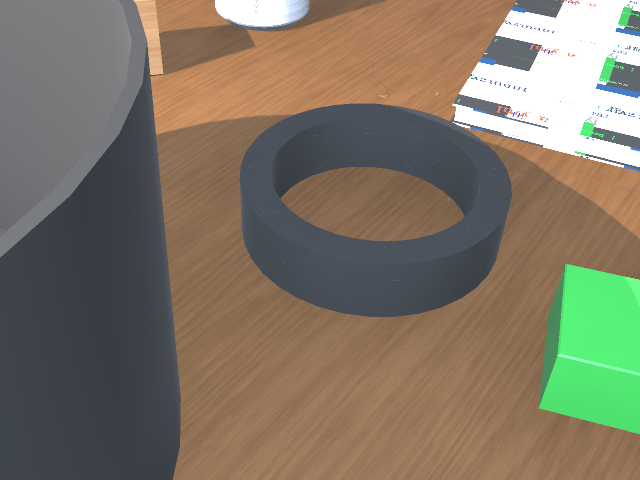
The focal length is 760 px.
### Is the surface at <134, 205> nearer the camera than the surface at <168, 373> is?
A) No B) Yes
B)

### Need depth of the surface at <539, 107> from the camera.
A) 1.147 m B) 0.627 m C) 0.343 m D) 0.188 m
C)

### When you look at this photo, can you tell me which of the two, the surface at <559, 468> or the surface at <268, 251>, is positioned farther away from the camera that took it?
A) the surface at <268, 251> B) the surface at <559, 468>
A)

